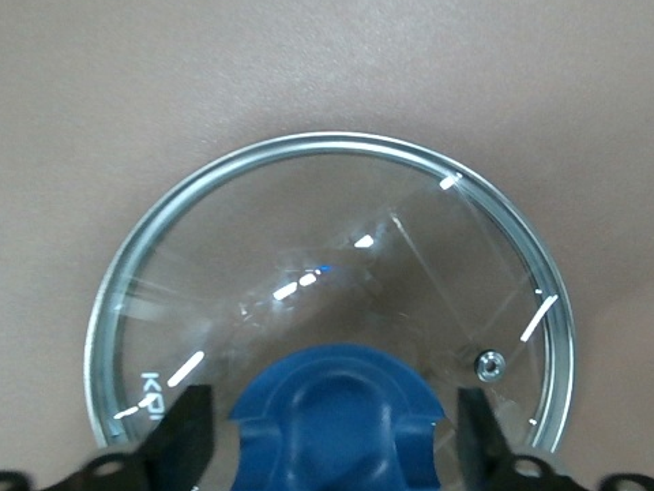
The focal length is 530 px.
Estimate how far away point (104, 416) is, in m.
0.19
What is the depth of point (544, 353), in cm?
19.6
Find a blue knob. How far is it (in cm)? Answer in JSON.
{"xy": [330, 439], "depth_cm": 14.9}
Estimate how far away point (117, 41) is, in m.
0.17
